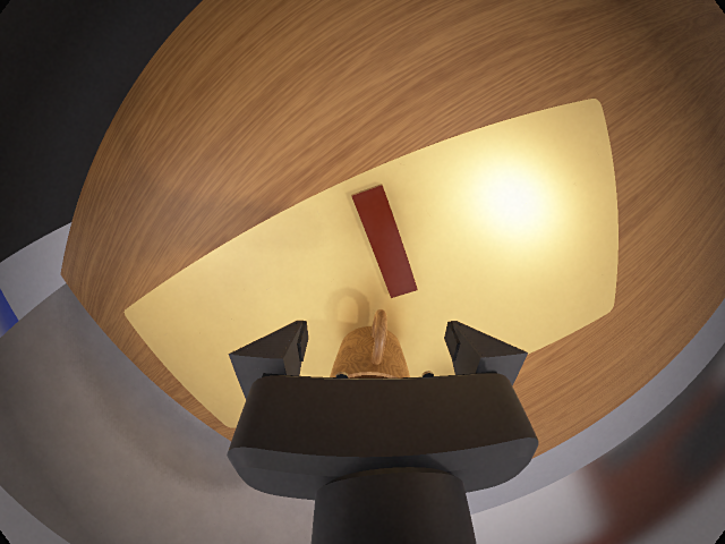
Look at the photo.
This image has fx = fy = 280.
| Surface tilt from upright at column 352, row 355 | 6 degrees |
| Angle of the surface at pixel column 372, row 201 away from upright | 90 degrees |
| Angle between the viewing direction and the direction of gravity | 27 degrees |
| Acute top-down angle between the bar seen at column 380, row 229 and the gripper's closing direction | 69 degrees |
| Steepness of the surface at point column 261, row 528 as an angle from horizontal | 90 degrees |
